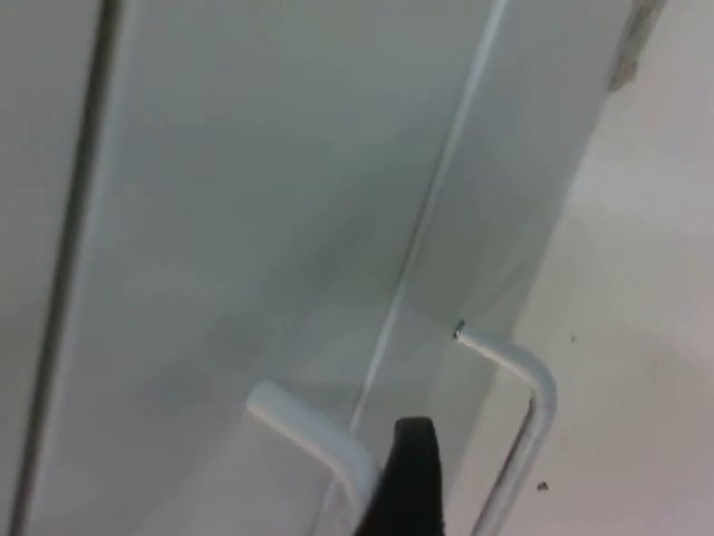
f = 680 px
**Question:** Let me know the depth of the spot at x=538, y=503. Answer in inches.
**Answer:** approximately 9.3 inches

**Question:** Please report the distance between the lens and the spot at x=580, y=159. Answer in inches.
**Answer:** approximately 8.4 inches

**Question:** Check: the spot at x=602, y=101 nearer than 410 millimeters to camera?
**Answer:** yes

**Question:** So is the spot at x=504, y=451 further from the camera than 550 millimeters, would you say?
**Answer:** no

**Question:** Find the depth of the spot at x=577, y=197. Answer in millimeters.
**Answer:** approximately 219 millimeters

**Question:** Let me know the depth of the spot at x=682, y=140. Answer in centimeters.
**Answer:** approximately 20.2 centimeters

